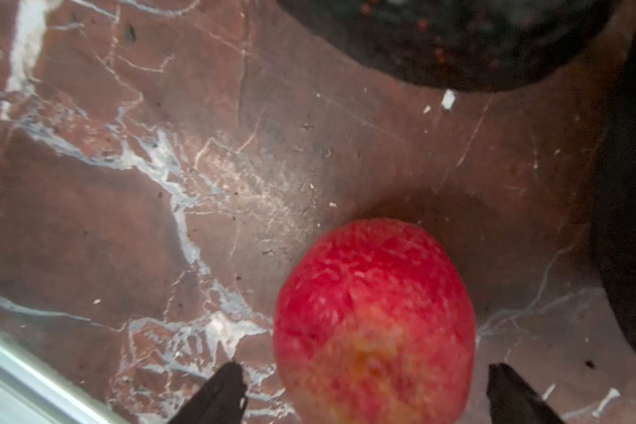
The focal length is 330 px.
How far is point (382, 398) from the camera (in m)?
0.069
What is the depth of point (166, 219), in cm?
12.0
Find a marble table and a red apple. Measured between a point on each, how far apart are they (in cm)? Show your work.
Marble table: pixel (106, 199), depth: about 12.1 cm
Red apple: pixel (373, 336), depth: about 6.9 cm
Offset in the image plane: about 9.9 cm
Depth offset = 12.1 - 6.9 = 5.2 cm
Total distance = sqrt(offset in the image plane^2 + depth offset^2) = sqrt(9.9^2 + 5.2^2) = 11.2 cm
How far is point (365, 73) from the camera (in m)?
0.102
